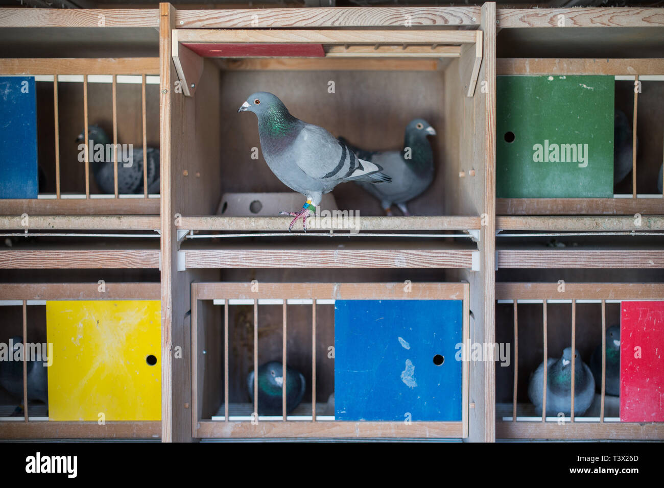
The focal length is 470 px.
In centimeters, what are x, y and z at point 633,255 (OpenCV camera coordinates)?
(81, 3, 126)

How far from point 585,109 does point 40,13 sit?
148 centimetres

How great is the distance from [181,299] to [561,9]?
126 cm

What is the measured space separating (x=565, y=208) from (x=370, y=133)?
0.74 meters

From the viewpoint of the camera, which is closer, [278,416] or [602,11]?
[602,11]

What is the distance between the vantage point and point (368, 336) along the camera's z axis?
4.35ft

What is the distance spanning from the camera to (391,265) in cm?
126

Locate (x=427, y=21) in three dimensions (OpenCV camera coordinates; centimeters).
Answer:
(25, -58, 122)

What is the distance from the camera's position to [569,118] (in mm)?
1295

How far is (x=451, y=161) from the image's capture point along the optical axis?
1632mm

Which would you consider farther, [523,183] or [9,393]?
[9,393]

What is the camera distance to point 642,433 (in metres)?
1.33

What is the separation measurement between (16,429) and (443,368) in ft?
3.98

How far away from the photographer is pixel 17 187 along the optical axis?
134cm

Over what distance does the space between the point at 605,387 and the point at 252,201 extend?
128cm

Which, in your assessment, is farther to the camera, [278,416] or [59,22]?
[278,416]

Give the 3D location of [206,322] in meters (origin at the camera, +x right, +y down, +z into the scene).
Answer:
(-0.39, 0.25, 1.47)

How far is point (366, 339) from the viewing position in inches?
52.2

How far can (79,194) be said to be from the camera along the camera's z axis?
1.59 m

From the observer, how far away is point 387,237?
5.50ft

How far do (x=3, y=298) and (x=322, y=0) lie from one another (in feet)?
4.17
